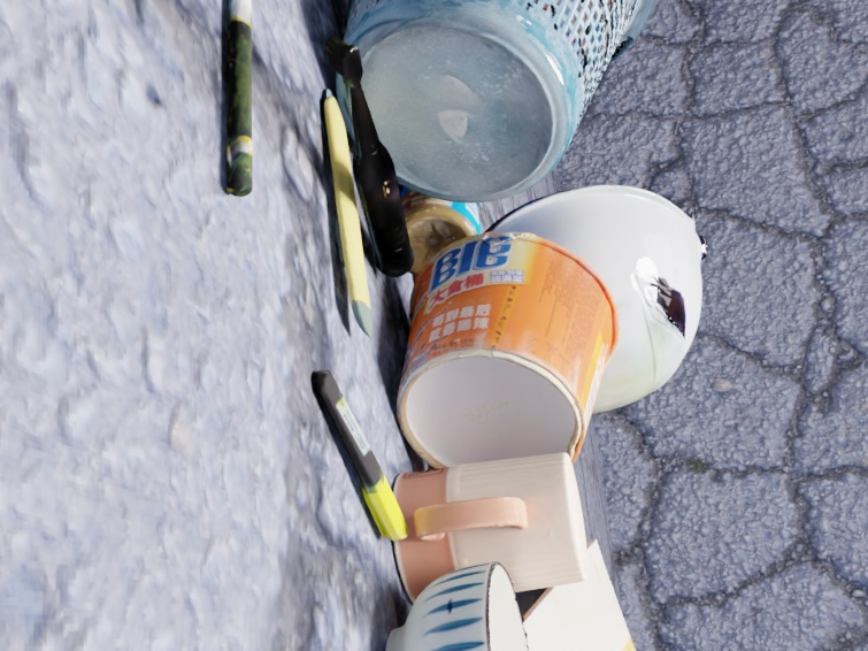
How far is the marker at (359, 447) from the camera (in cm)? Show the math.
Edge pixels: (318, 371), (397, 540)
Real size across the line of sight ≈ 9.9 cm
Size in pixels = √((397 − 318)² + (540 − 371)²) = 187 px
Focal length ≈ 1050 px
Distance = focal length × real size / size in pixels = 1050 × 9.9 / 187 = 55.6 cm
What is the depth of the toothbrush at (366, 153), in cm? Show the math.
Edge pixels: (348, 44), (395, 276)
Real size across the line of sight ≈ 13.4 cm
Size in pixels = √((395 − 348)² + (276 − 44)²) = 237 px
Distance = focal length × real size / size in pixels = 1050 × 13.4 / 237 = 59.4 cm
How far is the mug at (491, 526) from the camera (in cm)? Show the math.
Edge pixels: (394, 544), (588, 544)
Real size across the line of sight ≈ 11.6 cm
Size in pixels = 588 − 394 = 194 px
Distance = focal length × real size / size in pixels = 1050 × 11.6 / 194 = 62.8 cm
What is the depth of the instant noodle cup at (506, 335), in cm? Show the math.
Edge pixels: (492, 232), (492, 461)
Real size across the line of sight ≈ 15.3 cm
Size in pixels = 461 − 232 = 229 px
Distance = focal length × real size / size in pixels = 1050 × 15.3 / 229 = 70.2 cm
